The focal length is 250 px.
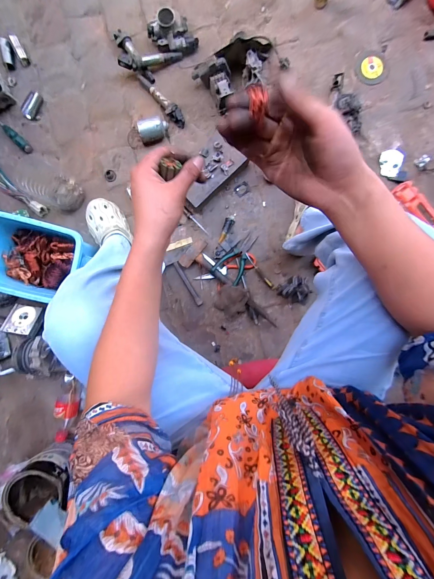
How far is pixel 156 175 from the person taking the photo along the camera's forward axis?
28.4 cm

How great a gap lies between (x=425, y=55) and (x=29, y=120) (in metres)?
1.21

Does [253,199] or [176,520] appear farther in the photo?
[253,199]

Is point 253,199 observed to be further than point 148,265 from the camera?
Yes

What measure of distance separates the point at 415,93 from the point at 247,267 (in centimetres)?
72.2

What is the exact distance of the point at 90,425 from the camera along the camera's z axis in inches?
10.88

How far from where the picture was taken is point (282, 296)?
777 mm

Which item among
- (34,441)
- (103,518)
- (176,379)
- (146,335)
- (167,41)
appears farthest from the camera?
(34,441)

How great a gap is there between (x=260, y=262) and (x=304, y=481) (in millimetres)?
641

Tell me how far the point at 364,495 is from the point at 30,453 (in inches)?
39.89

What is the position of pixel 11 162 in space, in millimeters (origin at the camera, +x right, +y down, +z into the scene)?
(-623, -387, 759)

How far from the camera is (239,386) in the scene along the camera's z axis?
1.623 feet

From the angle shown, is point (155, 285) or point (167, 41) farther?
point (167, 41)

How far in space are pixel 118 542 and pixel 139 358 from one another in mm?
161

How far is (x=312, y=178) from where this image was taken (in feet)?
0.83

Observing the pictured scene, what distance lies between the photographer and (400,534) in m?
0.18

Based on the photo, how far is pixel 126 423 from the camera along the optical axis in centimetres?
28.0

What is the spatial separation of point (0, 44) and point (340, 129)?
1059 mm

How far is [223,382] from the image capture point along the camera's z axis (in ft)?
1.56

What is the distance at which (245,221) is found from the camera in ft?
2.59

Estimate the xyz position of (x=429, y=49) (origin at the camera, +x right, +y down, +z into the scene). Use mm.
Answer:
(637, -719, 751)

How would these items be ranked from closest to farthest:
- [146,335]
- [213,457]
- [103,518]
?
[103,518] < [213,457] < [146,335]

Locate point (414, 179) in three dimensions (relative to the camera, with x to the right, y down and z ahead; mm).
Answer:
(615, -342, 778)
